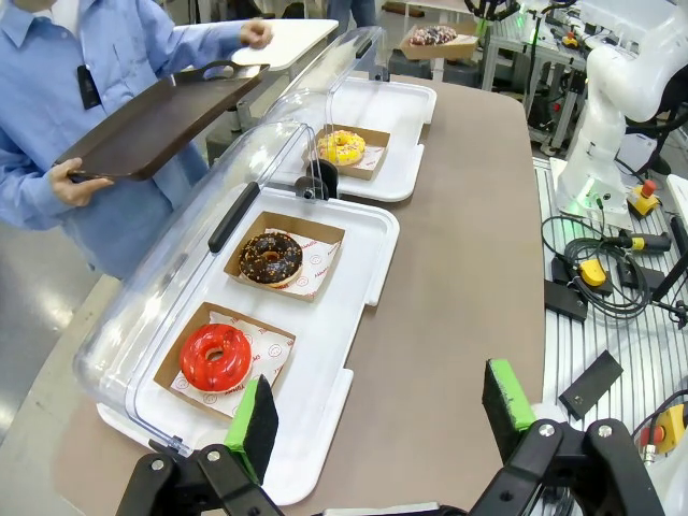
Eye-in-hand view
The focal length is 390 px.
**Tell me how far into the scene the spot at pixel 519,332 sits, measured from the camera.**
505 mm

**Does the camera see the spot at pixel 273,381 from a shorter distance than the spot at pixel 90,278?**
yes

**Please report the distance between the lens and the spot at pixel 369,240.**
595 mm

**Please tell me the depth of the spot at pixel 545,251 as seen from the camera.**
787 mm

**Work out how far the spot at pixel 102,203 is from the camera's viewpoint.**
577 mm

